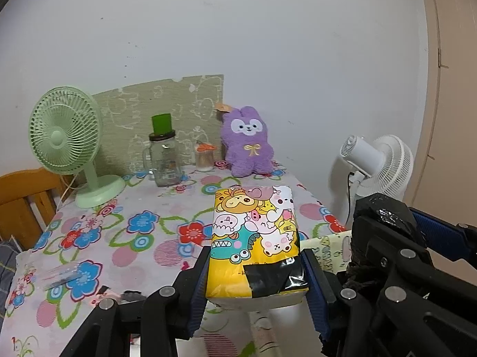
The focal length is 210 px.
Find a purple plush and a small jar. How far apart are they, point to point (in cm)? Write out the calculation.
Purple plush: at (246, 149), depth ≈ 56.2 cm
Small jar: at (203, 158), depth ≈ 59.2 cm
Gap across the image ≈ 12.7 cm
Depth gap = 59.2 − 56.2 = 3.0 cm
Total distance = √(gap across the image² + depth gap²) = √(12.7² + 3.0²) = 13.0 cm
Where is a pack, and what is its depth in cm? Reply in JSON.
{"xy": [255, 241], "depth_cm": 11.2}
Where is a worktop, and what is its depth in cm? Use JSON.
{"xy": [143, 231], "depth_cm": 37.4}
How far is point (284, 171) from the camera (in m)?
0.619
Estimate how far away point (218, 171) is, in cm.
61.5
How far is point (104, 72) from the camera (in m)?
0.430
